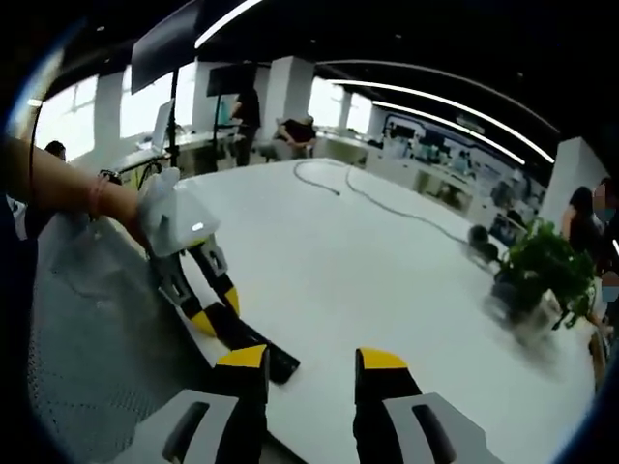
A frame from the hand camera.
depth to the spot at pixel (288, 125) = 2203mm.
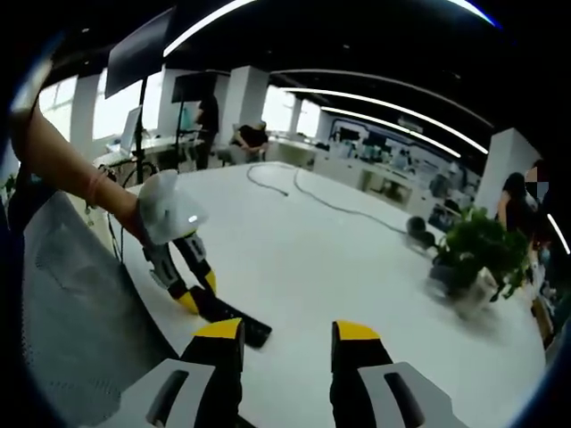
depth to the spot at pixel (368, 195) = 1048mm.
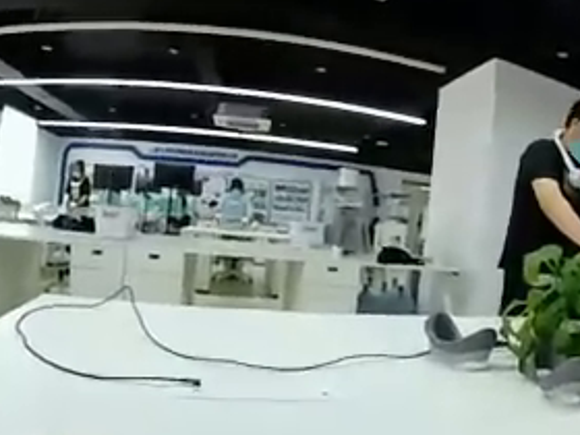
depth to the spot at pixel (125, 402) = 541mm.
